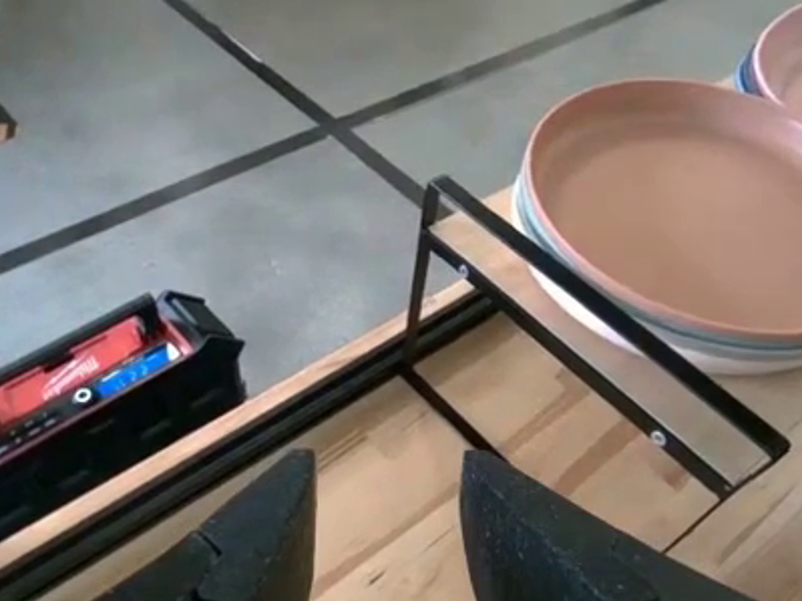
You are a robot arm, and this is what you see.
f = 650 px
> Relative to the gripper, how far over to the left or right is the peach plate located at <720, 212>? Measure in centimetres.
19.4 centimetres to the right
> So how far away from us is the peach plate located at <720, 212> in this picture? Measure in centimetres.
Approx. 34.7 centimetres
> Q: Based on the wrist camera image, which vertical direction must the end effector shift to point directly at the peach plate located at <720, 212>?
Up
